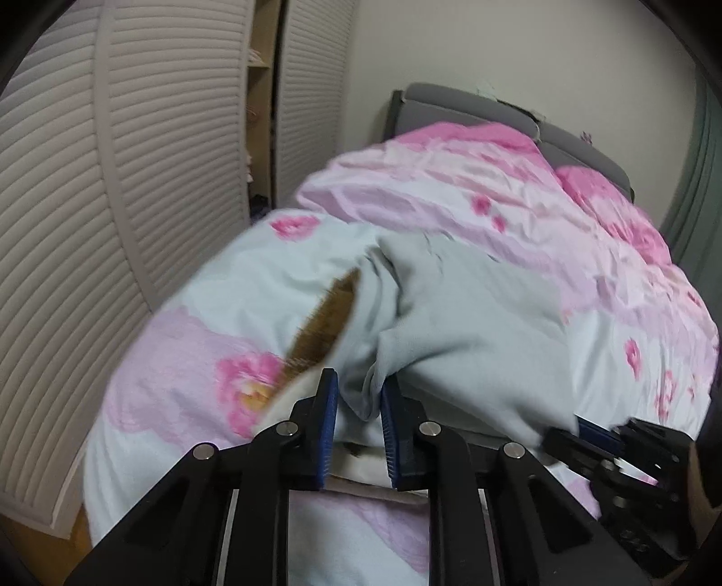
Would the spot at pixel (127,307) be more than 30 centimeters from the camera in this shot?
Yep.
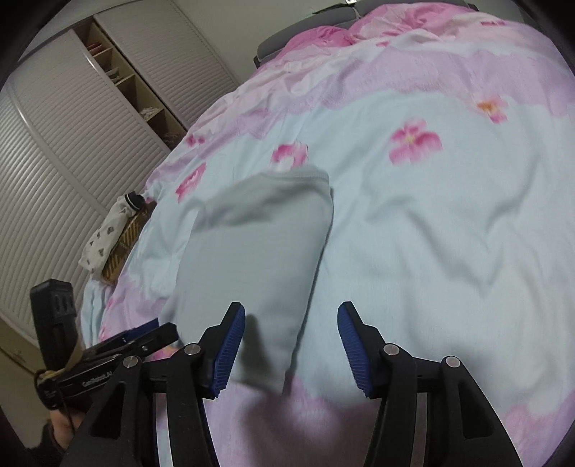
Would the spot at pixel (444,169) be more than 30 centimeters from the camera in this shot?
Nope.
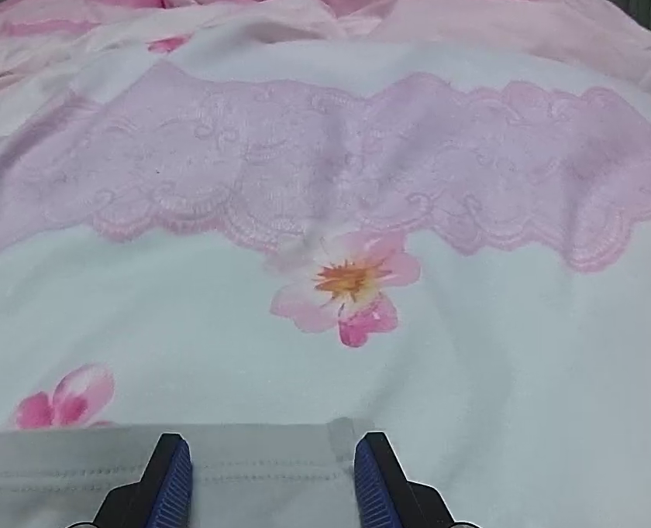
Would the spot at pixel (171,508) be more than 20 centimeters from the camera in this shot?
Nope.
